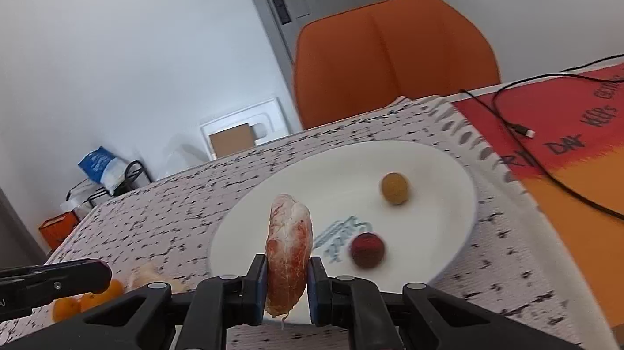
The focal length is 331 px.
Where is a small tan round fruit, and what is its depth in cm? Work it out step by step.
Location: (394, 188)
Opposite edges: (393, 172), (397, 205)
Size in pixels = √((397 − 393)² + (205 − 172)²) = 33 px
Actual size ≈ 2.7 cm
Depth = focal length × actual size / size in pixels = 331 × 2.7 / 33 = 27.1 cm
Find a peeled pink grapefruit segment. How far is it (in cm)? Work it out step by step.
Location: (288, 252)
Opposite edges: (266, 255), (308, 261)
Size in pixels = √((308 − 266)² + (261 − 255)²) = 42 px
Actual size ≈ 1.6 cm
Depth = focal length × actual size / size in pixels = 331 × 1.6 / 42 = 12.6 cm
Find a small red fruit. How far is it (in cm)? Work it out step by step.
Location: (367, 251)
Opposite edges: (354, 237), (380, 263)
Size in pixels = √((380 − 354)² + (263 − 237)²) = 37 px
Actual size ≈ 2.5 cm
Depth = focal length × actual size / size in pixels = 331 × 2.5 / 37 = 22.4 cm
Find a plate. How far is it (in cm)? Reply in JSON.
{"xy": [448, 175], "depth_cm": 23.2}
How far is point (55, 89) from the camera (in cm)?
172.0
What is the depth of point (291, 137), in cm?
51.2
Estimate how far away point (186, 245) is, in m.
0.34
